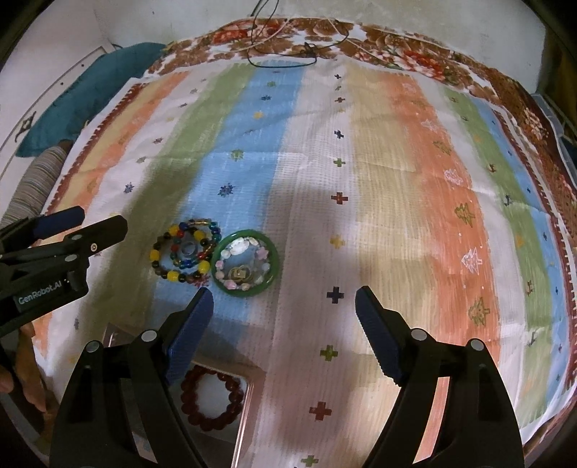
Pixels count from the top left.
Operator: What's the distance to the striped cloth @ 397,179 from the camera position?
(A) 203.3 cm (B) 26.2 cm (C) 102.6 cm (D) 51.8 cm
Robot: B
Operator: What's the distance to the surface at 139,143 from the camera position?
(A) 19.1 cm (B) 34.2 cm (C) 61.3 cm
Robot: B
Operator: What's the distance to the surface at 252,213 from the camera position?
(A) 12.9 cm (B) 25.3 cm (C) 97.5 cm (D) 49.7 cm
Robot: B
Operator: What's the distance to the surface at 373,236 from the camera position?
(A) 23.0 cm (B) 15.2 cm
Robot: A
Operator: What's the distance to the surface at 185,250 from the camera position?
(A) 48.8 cm (B) 23.7 cm
Robot: B
Operator: What's the distance to the surface at 292,192 from the camera position?
(A) 93.5 cm (B) 13.8 cm (C) 49.4 cm (D) 26.1 cm
Robot: D
